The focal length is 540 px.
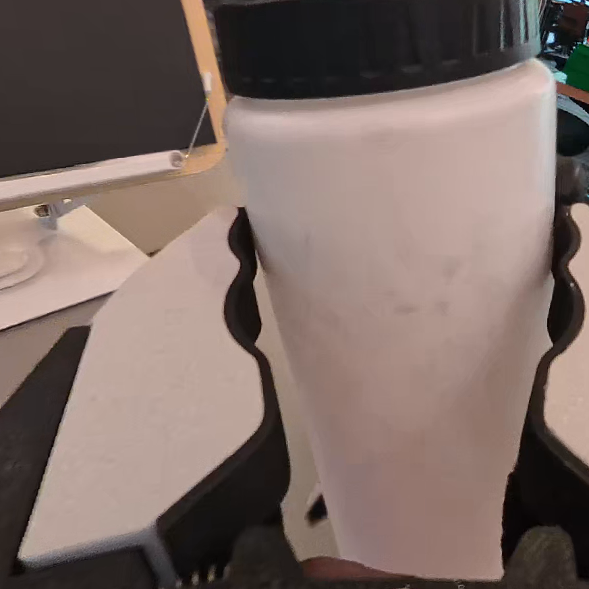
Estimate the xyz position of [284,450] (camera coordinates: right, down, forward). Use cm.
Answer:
(0.0, 2.2, 8.2)

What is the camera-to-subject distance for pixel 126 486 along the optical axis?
0.073 meters

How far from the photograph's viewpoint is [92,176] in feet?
1.345

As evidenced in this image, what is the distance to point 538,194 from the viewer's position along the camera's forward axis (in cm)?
9.8

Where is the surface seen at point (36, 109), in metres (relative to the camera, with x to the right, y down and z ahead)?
(-0.161, -0.125, 0.392)

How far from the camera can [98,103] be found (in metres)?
0.418

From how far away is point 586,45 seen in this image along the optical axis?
1.466 meters

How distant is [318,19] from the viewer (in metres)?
0.083

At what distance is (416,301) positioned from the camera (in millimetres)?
102

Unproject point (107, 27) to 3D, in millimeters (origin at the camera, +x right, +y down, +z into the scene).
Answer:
(-130, -199, 421)

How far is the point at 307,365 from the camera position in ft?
0.413

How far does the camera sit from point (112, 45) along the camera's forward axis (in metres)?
0.423
